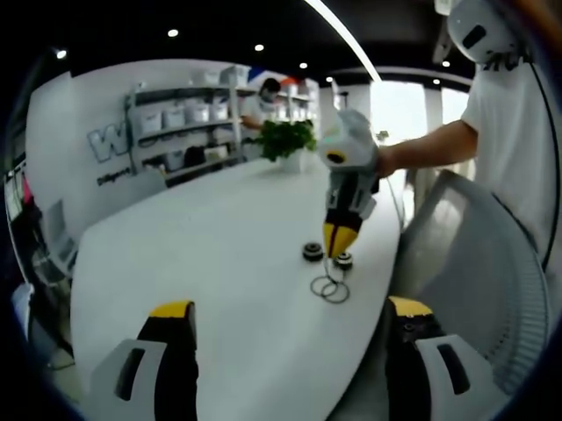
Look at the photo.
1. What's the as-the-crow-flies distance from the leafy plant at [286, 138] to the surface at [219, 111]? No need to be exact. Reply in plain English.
Straight line: 71 in.
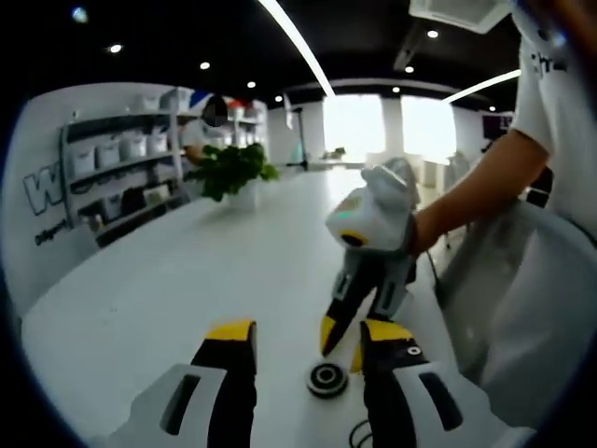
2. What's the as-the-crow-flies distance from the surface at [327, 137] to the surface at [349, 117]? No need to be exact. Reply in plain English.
Straight line: 32 in.
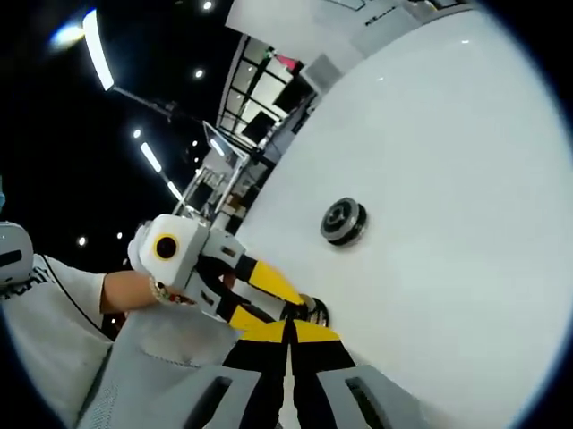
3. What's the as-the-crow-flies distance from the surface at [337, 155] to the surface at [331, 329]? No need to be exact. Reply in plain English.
Straight line: 10 in.
